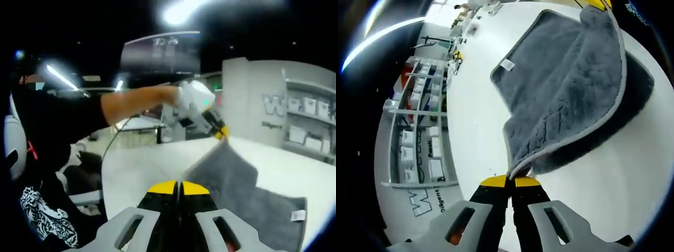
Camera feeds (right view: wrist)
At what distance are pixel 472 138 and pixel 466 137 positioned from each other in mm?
85

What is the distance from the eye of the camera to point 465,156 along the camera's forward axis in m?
0.607

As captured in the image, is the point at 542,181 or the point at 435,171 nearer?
the point at 542,181

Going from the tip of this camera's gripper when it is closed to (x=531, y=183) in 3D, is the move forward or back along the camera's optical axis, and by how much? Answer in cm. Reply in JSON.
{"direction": "back", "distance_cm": 4.3}

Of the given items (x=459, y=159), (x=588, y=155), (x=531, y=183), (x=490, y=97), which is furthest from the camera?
(x=459, y=159)

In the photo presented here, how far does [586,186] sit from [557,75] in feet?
0.794

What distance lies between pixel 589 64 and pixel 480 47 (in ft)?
2.136

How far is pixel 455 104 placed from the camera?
2.726ft

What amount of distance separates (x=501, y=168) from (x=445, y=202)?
7.550ft

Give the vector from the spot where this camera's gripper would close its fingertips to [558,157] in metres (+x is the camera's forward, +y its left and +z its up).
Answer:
(0.085, -0.107, -0.014)

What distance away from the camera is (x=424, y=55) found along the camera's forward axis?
327.1cm

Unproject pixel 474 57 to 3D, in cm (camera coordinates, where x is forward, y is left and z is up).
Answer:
(60.5, 21.7, 44.5)

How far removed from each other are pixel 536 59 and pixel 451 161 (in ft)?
8.556

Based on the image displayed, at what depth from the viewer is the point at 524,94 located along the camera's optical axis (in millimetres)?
285

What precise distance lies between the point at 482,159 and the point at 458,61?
90.7 centimetres

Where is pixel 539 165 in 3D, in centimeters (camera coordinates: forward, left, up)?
(24.0, -7.3, -9.1)

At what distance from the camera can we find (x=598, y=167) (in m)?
0.146

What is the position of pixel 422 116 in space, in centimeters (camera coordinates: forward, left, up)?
(240.3, 236.2, 26.7)

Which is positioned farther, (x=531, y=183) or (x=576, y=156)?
(x=576, y=156)

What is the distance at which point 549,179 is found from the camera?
0.738ft

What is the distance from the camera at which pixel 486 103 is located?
1.436 feet

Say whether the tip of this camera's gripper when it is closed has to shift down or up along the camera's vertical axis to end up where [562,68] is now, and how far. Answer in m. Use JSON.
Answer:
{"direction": "up", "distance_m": 0.177}

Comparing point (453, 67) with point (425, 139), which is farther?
point (425, 139)

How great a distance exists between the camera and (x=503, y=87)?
0.346m

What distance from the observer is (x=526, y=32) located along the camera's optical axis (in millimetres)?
266

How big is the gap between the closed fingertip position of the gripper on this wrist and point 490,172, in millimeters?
317

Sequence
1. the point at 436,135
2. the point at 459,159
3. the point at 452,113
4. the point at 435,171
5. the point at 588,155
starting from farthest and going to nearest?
the point at 436,135
the point at 435,171
the point at 452,113
the point at 459,159
the point at 588,155
